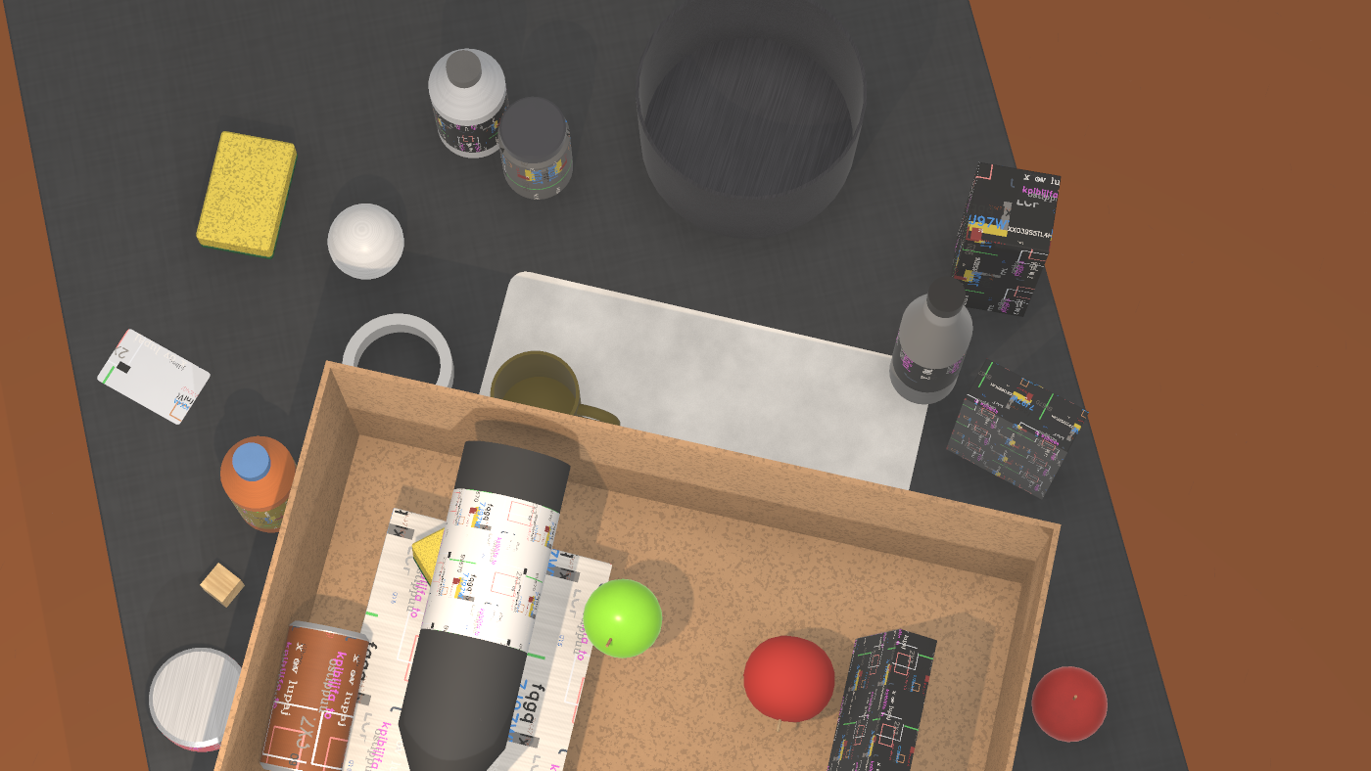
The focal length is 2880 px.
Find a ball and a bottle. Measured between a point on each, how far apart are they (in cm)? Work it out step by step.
Ball: at (365, 241), depth ≈ 249.7 cm
Bottle: at (468, 102), depth ≈ 248.2 cm
Offset across the image ≈ 15.0 cm
Depth offset = 249.7 − 248.2 = 1.5 cm
Total distance = √(offset across the image² + depth offset²) = √(15.0² + 1.5²) = 15.1 cm
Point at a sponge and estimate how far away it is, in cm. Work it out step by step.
Location: (247, 195)
Edge pixels: (233, 252), (260, 138)
Apparent size = √((260 − 233)² + (252 − 138)²) = 117 px
True size ≈ 10.7 cm
Depth = focal length × true size / apparent size = 2880 × 10.7 / 117 = 263.4 cm
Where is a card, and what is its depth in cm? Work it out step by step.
Location: (154, 377)
Edge pixels: (112, 353), (194, 399)
Apparent size = √((194 − 112)² + (399 − 353)²) = 94 px
True size ≈ 8.5 cm
Depth = focal length × true size / apparent size = 2880 × 8.5 / 94 = 260.4 cm
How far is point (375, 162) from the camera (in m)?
2.58
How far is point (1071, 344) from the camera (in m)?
3.39
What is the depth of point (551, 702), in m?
2.40
